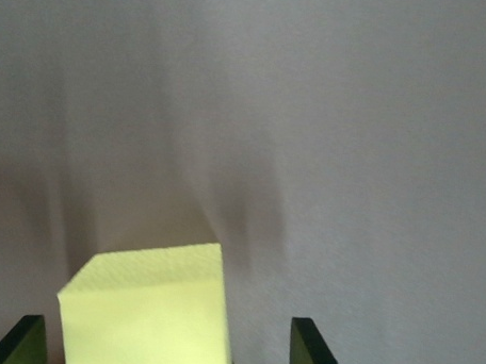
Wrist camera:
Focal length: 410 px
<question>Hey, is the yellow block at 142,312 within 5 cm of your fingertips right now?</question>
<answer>Yes.</answer>
